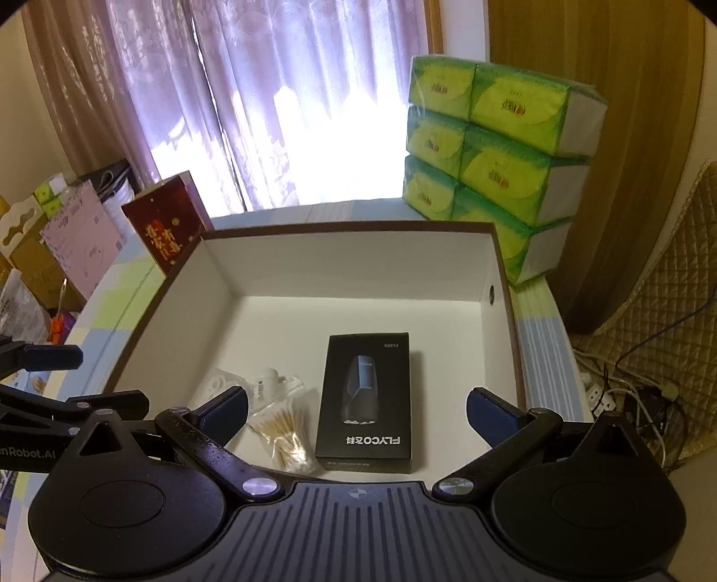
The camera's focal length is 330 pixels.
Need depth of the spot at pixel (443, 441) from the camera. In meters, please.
0.289 meters.
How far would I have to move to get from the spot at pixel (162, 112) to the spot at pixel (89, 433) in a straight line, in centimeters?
158.9 centimeters.
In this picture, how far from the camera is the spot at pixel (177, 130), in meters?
1.180 meters.
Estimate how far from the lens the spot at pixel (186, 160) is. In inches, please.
50.8 inches.
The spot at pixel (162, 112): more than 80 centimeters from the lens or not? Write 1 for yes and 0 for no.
1
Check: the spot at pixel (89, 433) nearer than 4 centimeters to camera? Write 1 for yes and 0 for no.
0
